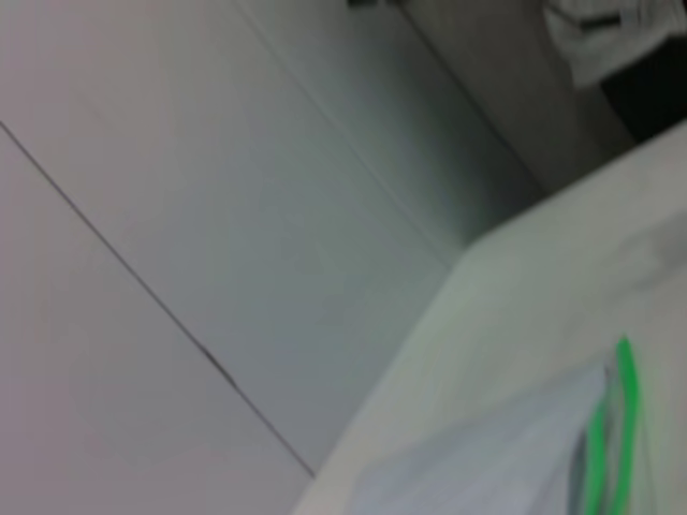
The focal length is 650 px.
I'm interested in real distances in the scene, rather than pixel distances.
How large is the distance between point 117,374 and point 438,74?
69.3cm

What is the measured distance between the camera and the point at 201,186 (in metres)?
0.677

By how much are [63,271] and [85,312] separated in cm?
3.8

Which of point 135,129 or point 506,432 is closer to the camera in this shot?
point 506,432

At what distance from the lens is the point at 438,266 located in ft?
2.854

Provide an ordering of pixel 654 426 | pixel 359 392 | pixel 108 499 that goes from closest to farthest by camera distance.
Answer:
pixel 654 426, pixel 108 499, pixel 359 392

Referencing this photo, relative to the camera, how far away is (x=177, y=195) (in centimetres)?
65.5

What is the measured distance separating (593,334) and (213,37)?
53.8cm

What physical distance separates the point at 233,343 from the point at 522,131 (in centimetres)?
56.0

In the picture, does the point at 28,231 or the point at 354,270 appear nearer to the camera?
the point at 28,231

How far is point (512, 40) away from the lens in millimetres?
905

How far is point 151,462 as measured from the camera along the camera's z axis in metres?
0.540

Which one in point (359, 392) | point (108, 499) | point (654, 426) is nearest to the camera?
point (654, 426)

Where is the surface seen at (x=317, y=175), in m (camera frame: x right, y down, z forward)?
(-0.023, -0.104, 0.794)

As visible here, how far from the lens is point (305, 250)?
73.6 cm

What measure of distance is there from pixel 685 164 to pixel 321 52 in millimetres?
470

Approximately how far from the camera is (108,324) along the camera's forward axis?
56.0 cm

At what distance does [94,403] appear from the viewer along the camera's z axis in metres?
0.528

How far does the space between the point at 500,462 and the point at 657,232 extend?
24.9 cm

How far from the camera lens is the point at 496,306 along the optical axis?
2.138 feet

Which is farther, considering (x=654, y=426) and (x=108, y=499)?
(x=108, y=499)

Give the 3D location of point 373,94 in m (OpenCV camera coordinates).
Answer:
(0.051, -0.232, 0.918)

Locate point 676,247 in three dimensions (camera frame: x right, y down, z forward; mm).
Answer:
(259, -10, 504)
